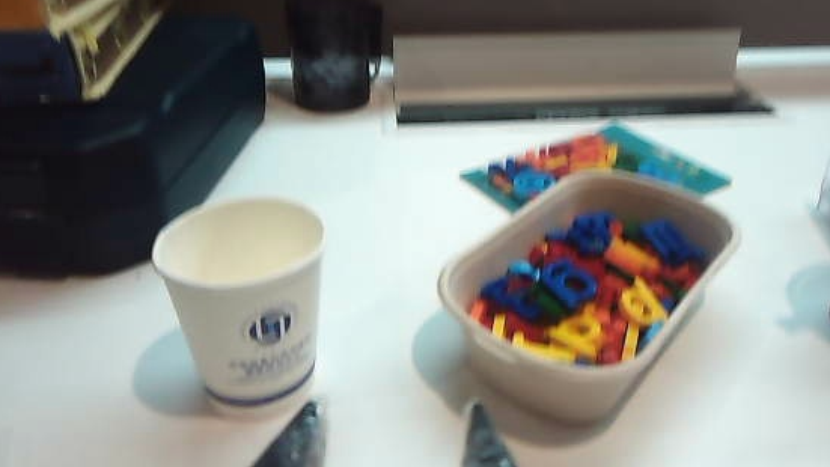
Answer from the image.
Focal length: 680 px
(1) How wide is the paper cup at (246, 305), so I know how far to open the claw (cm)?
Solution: Approx. 6.2 centimetres
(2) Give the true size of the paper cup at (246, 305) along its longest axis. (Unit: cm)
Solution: Approx. 9.7 centimetres
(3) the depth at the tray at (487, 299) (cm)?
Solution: Approx. 36.8 centimetres
